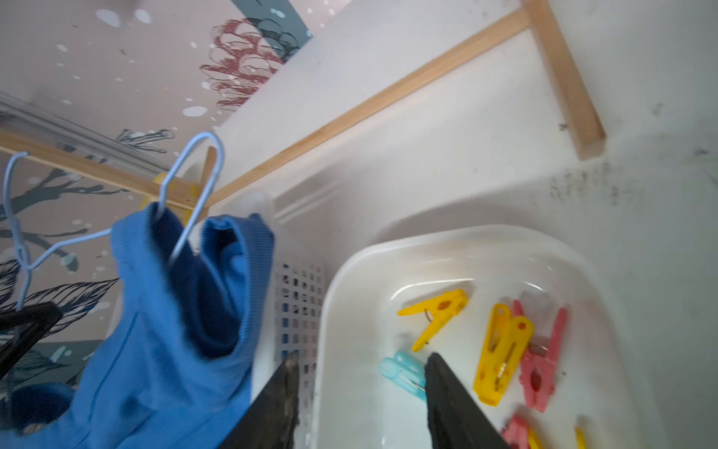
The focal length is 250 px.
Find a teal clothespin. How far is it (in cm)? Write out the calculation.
Position in the image: (402, 368)
Edges: (400, 386), (417, 360)
Size in the image = √((417 − 400)² + (386 − 360)²) = 31 px
True size ≈ 2.3 cm
Depth = focal length × true size / size in the image = 250 × 2.3 / 31 = 18.5 cm
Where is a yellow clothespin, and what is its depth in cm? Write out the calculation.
Position in the image: (509, 332)
Edges: (490, 405), (513, 317)
Size in the image = √((513 − 490)² + (405 − 317)²) = 91 px
True size ≈ 5.4 cm
Depth = focal length × true size / size in the image = 250 × 5.4 / 91 = 14.8 cm
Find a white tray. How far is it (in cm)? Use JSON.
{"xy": [462, 256], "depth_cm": 16.0}
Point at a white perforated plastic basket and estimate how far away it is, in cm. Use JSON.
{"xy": [295, 292], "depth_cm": 21.1}
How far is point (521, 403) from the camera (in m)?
0.15
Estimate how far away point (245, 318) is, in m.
0.14
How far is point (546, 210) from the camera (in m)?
0.18
